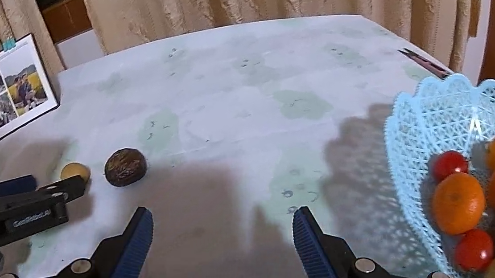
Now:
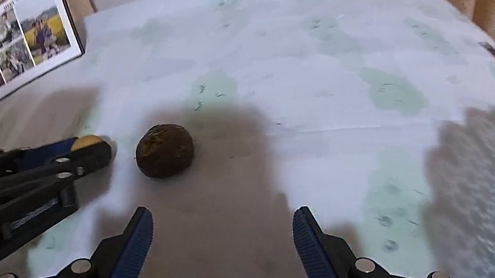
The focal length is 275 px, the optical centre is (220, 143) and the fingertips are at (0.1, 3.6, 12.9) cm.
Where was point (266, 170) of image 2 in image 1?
[197, 173]
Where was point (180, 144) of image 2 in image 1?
[135, 160]
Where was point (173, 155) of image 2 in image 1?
[130, 168]
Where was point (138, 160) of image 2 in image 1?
[106, 174]
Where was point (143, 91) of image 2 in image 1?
[108, 131]
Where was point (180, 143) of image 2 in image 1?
[135, 160]
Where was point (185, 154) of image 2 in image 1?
[139, 168]
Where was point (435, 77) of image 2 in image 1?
[344, 86]
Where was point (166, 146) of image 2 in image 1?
[125, 162]
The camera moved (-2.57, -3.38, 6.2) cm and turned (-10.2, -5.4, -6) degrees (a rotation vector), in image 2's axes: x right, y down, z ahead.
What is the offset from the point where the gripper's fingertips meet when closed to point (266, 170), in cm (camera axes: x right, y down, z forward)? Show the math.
Match in image 1: (197, 173)
Lens distortion: small
Without the rotation = (197, 173) rotated by (10.2, 5.4, 6) degrees = (223, 123)
Parallax in y = 123 − 170 = -47 px
Pixels from centre = 123 − 143 = -20 px
Depth = (focal length × move down − pixels from centre × move ahead) / parallax = (275 × (-3.38) − (-20) × 6.2) / (-47) = (-929.5 − (-124)) / (-47) = -805.5 / (-47) = 17.1 cm
Right of the camera = (x − centre x) × depth / focal length = (266 − 220) × 17.1 / 275 = 2.9 cm
Down from the camera = (y − centre y) × depth / focal length = (170 − 143) × 17.1 / 275 = 1.7 cm
Offset = (right, down, depth) − fingertips = (2.9, 1.7, 17.1) − (0.1, 3.6, 12.9) = (2.8, -1.9, 4.2) cm
Between the fingers? no
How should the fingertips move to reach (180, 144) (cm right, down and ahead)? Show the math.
Match in image 1: (135, 160)
Lens distortion: small
Without the rotation = (135, 160) rotated by (10.2, 5.4, 6) degrees = (163, 104)
Parallax in y = 104 − 144 = -40 px
Pixels from centre = 104 − 143 = -39 px
Depth = (focal length × move down − pixels from centre × move ahead) / parallax = (275 × (-3.38) − (-39) × 6.2) / (-40) = (-929.5 − (-241.8)) / (-40) = -687.7 / (-40) = 17.2 cm
Right of the camera = (x − centre x) × depth / focal length = (180 − 220) × 17.2 / 275 = -2.5 cm
Down from the camera = (y − centre y) × depth / focal length = (144 − 143) × 17.2 / 275 = 0.1 cm
Offset = (right, down, depth) − fingertips = (-2.5, 0.1, 17.2) − (0.1, 3.6, 12.9) = (-2.6, -3.5, 4.3) cm
Between the fingers? no
